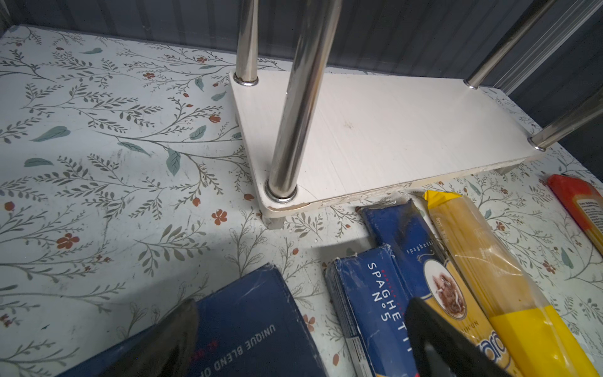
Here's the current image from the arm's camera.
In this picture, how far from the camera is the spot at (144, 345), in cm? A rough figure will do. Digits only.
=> 7
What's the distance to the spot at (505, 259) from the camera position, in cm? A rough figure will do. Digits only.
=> 25
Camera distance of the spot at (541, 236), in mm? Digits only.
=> 339
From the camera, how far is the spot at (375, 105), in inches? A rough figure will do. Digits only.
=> 12
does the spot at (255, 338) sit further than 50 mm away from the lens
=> yes
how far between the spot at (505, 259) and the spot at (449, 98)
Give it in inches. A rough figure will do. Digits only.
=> 10
